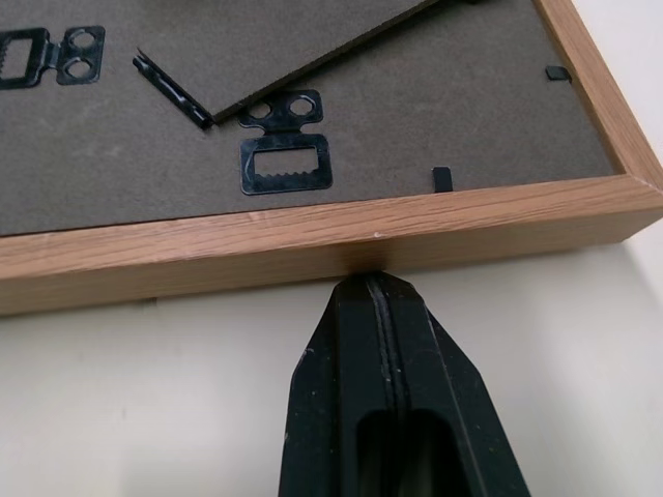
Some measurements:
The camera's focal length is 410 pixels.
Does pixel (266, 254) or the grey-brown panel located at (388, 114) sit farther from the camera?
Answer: That's the grey-brown panel located at (388, 114).
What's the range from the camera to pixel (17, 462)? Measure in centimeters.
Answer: Roughly 8.6 cm.
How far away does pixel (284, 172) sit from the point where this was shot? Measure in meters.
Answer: I'd say 0.092 m.
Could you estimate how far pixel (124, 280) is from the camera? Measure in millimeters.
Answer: Looks like 83 mm.
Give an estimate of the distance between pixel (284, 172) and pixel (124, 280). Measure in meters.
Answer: Looks like 0.040 m.
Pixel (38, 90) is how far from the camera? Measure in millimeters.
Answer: 102 mm from the camera.
